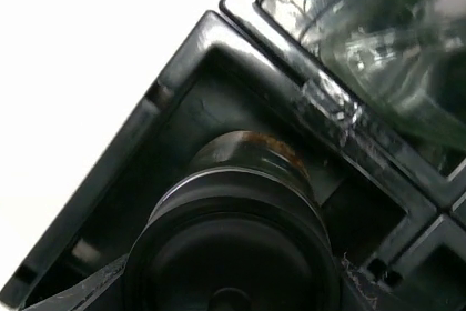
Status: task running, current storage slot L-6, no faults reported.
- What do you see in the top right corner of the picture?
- There is a shiny, greenish, see-through item there, possibly something in clear plastic.
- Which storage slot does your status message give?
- The status message gives storage slot L-6.
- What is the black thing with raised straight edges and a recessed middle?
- It looks like a black plastic tray or crate with compartments.
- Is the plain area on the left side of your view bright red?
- No, the plain area on the left is white.
